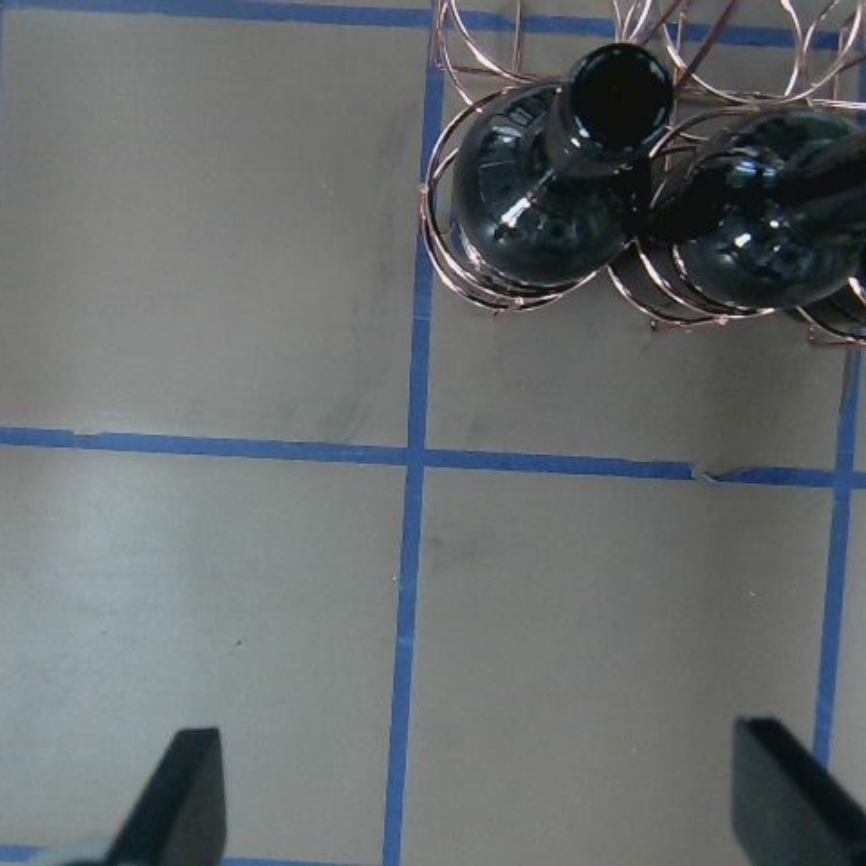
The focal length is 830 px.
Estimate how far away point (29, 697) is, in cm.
47.0
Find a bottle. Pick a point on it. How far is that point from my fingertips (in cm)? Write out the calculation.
Where the fingertips would meet: pixel (473, 741), depth ≈ 16.0 cm
Bottle: pixel (608, 109), depth ≈ 20.5 cm
Ahead = object depth - fingertip depth = 20.5 - 16.0 = 4.5 cm
Right of the fingertips ≈ 3.6 cm
Down from the fingertips ≈ -13.8 cm
Straight-line distance = √(ahead² + right² + down²) = √(4.5² + 3.6² + (-13.8)²) = 15.0 cm
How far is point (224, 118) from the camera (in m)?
0.454
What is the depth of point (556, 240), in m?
0.289
